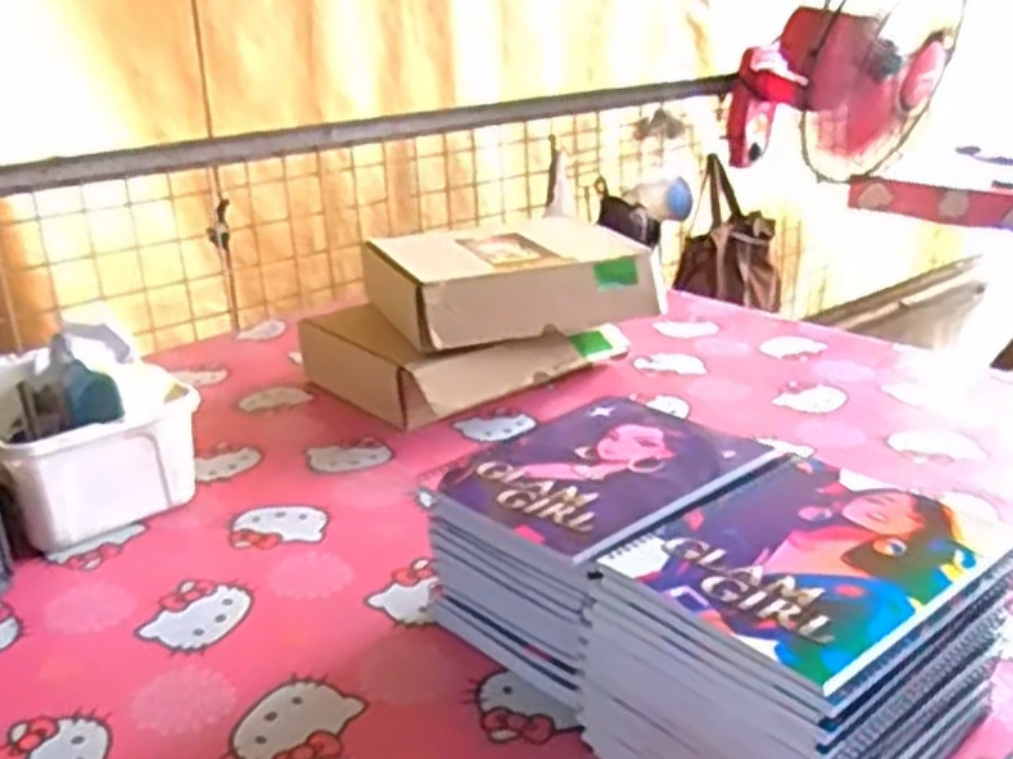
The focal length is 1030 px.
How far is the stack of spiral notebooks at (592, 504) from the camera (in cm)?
70.5
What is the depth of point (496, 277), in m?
1.11
